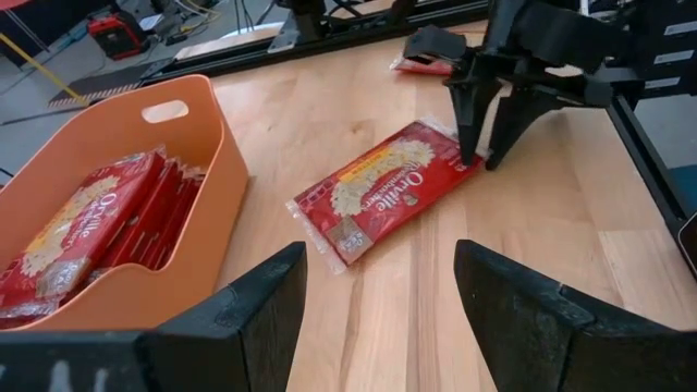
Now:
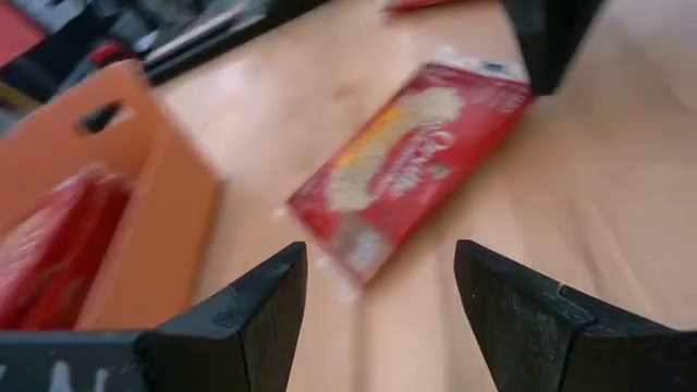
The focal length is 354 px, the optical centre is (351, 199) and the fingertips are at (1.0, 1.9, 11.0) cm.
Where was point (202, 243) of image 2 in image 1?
[231, 223]
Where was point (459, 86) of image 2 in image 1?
[433, 143]
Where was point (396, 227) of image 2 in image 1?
[375, 230]
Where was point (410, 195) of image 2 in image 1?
[387, 212]
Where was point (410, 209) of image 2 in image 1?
[386, 221]
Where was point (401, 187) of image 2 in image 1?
[383, 205]
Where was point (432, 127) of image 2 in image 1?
[410, 169]
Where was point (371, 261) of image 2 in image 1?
[355, 250]
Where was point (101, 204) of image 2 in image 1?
[162, 180]
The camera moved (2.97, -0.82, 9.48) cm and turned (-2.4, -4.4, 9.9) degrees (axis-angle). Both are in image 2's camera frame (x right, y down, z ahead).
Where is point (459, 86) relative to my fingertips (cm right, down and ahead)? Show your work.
In image 1: (433, 143)
Lens distortion: small
Without the rotation = (433, 143) rotated by (2.4, 4.4, -9.9) degrees = (450, 110)
Disparity in y = 110 − 86 = 24 px
Pixels from centre = 110 − 199 = -89 px
Depth = (focal length × move down − pixels from centre × move ahead) ÷ disparity = (354 × (-0.82) − (-89) × 9.48) ÷ 24 = (-290.28 − (-843.72)) ÷ 24 = 553.44 ÷ 24 = 23.1 cm
Right of the camera = (x − centre x) × depth ÷ focal length = (459 − 351) × 23.1 ÷ 354 = 7.0 cm
Down from the camera = (y − centre y) × depth ÷ focal length = (86 − 199) × 23.1 ÷ 354 = -7.4 cm
From the fingertips = (right, down, depth) − fingertips = (7.0, -7.4, 23.1) − (1.0, 1.9, 11.0) = (6.0, -9.3, 12.1) cm
Is that point where the fingertips would close? no
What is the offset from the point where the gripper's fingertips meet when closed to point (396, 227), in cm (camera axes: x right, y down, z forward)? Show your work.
In image 1: (375, 230)
Lens distortion: small
Without the rotation = (375, 230) rotated by (2.4, 4.4, -9.9) degrees = (406, 208)
Disparity in y = 208 − 227 = -19 px
Pixels from centre = 208 − 199 = 9 px
Depth = (focal length × move down − pixels from centre × move ahead) ÷ disparity = (354 × (-0.82) − 9 × 9.48) ÷ (-19) = (-290.28 − 85.32) ÷ (-19) = -375.6 ÷ (-19) = 19.8 cm
Right of the camera = (x − centre x) × depth ÷ focal length = (396 − 351) × 19.8 ÷ 354 = 2.5 cm
Down from the camera = (y − centre y) × depth ÷ focal length = (227 − 199) × 19.8 ÷ 354 = 1.6 cm
From the fingertips = (right, down, depth) − fingertips = (2.5, 1.6, 19.8) − (1.0, 1.9, 11.0) = (1.5, -0.3, 8.8) cm
Is that point where the fingertips would close? no
